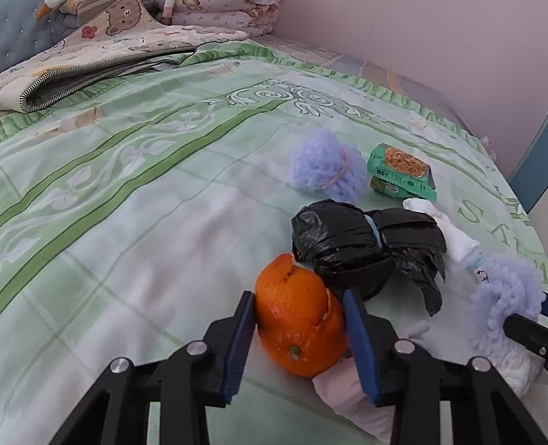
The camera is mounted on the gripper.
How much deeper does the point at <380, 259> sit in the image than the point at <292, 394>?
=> roughly 4.5 centimeters
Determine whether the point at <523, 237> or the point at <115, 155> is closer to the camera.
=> the point at <115, 155>
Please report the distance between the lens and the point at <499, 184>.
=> roughly 43.0 centimeters
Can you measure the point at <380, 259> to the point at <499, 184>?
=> roughly 52.7 centimeters
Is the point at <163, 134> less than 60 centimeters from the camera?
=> yep
